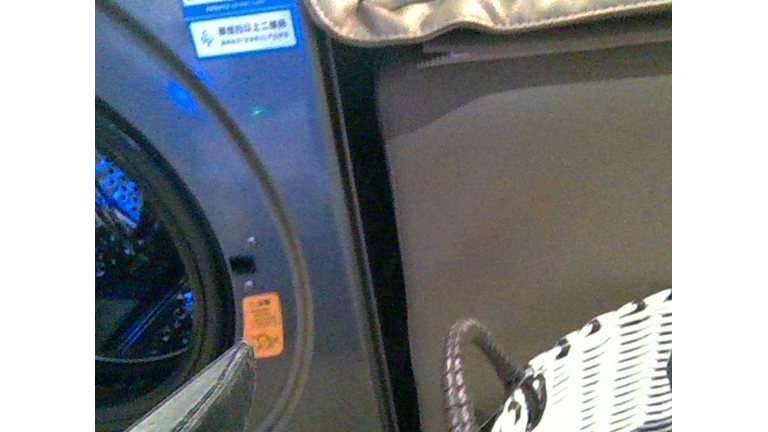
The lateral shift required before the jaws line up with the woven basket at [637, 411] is 16.9 cm right.
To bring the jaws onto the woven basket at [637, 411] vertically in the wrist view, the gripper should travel 24.2 cm down.
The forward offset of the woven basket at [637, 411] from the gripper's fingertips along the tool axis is 19.6 cm.
